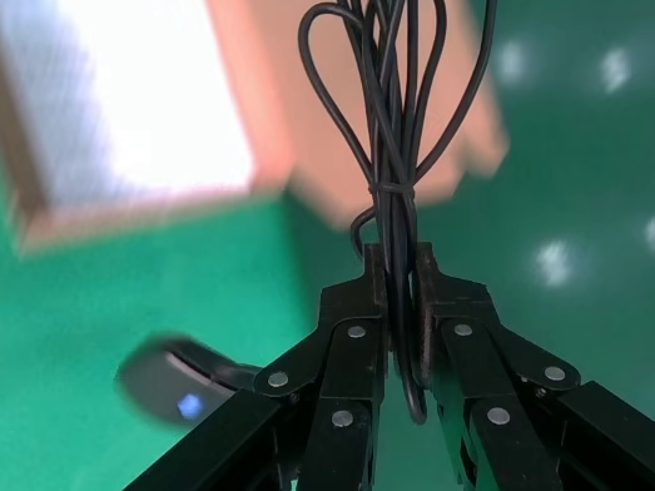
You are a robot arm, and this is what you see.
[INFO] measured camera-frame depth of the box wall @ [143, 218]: 39.6 centimeters
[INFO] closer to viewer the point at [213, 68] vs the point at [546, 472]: the point at [546, 472]
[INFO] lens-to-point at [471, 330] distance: 11.1 centimeters
